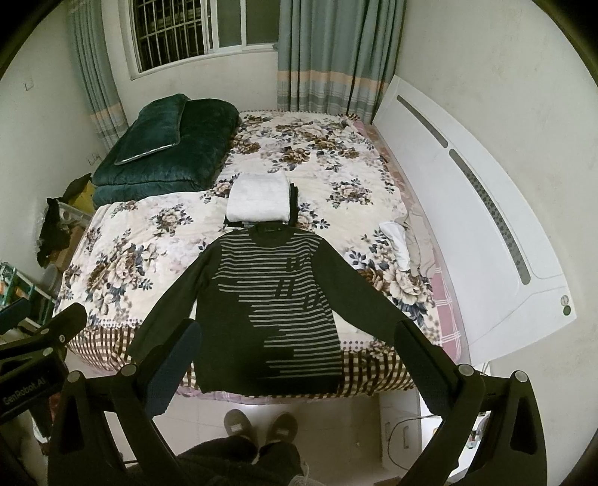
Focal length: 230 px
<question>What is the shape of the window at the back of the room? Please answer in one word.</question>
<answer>Rectangular</answer>
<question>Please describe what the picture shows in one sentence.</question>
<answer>The picture shows a bedroom in which a dark, striped long-sleeved top is spread out on a bed with a floral cover, with black robotic grippers in the foreground.</answer>
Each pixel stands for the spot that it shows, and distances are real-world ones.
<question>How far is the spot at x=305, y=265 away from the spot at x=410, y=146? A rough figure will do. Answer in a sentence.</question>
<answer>I get 3 ft.</answer>
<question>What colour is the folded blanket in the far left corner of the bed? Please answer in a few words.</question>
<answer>Dark green</answer>
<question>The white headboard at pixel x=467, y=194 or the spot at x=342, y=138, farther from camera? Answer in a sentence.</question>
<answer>That would be the spot at x=342, y=138.</answer>
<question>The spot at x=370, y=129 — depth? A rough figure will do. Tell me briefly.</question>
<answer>5 ft.</answer>
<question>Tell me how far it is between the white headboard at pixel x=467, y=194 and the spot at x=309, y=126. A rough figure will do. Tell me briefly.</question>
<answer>Around 4 ft.</answer>
